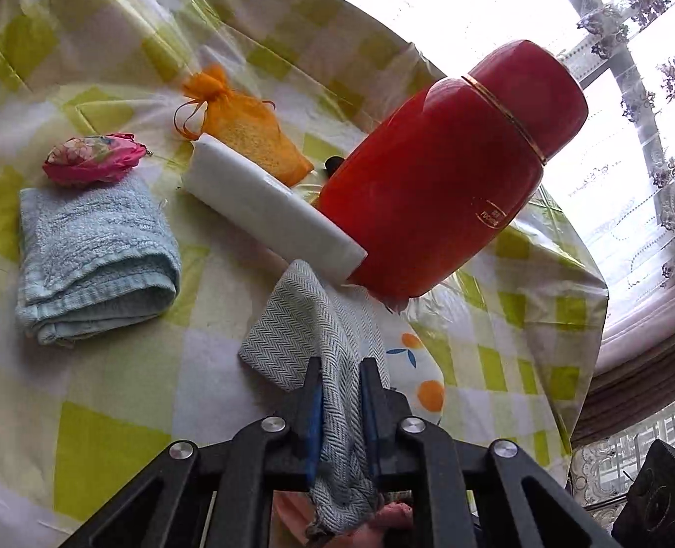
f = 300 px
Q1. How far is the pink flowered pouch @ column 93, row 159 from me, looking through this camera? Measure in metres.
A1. 0.118

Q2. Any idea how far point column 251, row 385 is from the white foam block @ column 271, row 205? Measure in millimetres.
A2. 105

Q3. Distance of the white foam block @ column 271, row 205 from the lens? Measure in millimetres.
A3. 180

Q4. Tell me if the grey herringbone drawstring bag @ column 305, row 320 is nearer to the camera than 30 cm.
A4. Yes

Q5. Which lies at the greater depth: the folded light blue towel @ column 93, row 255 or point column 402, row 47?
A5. point column 402, row 47

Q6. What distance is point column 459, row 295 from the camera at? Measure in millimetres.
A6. 340

